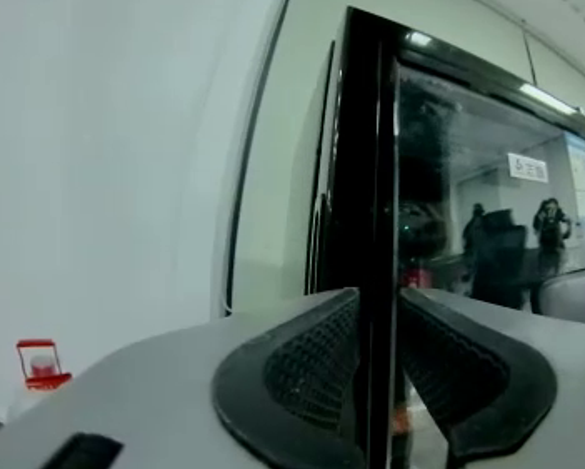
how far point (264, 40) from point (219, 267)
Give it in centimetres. They're about 75.3 cm apart.
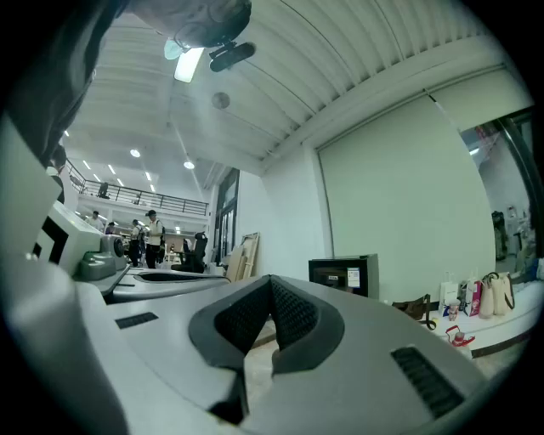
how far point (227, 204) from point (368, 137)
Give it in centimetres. They're about 473.2 cm apart.
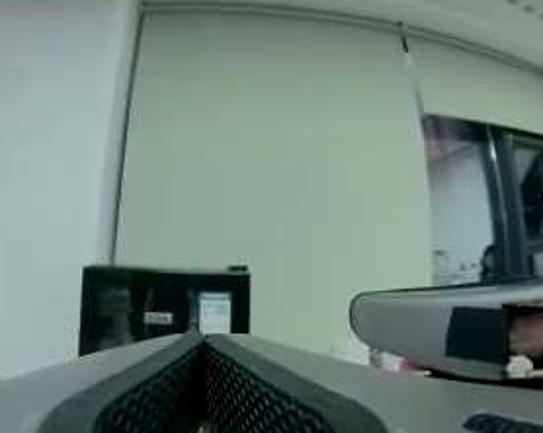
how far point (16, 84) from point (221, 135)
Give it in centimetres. They're about 113.1 cm apart.
